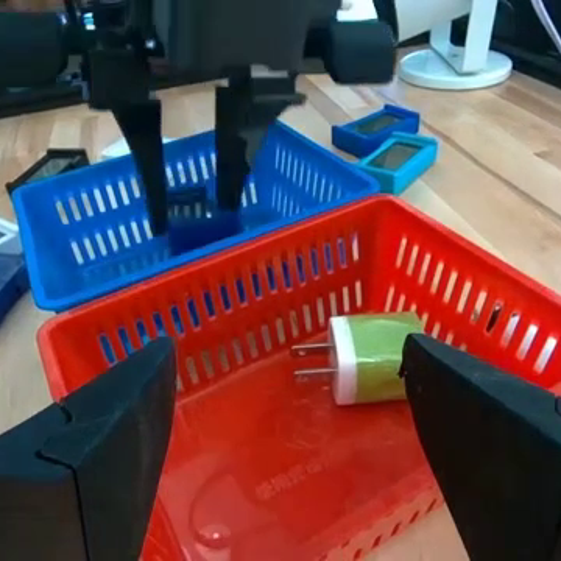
* **the red basket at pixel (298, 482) depth estimate:** 18.4 centimetres
